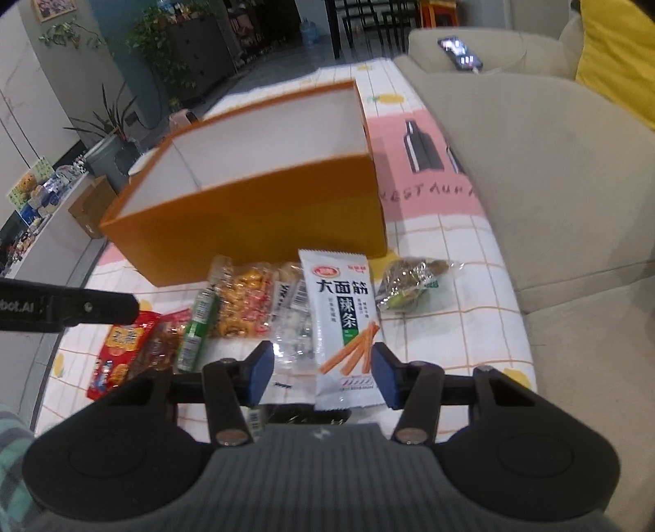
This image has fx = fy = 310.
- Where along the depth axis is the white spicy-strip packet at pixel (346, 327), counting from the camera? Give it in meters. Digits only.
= 0.230
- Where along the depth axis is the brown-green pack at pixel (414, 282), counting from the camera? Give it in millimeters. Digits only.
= 223
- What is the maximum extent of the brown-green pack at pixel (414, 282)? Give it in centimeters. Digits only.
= 6.1
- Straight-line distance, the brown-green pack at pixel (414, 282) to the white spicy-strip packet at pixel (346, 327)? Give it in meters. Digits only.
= 0.061
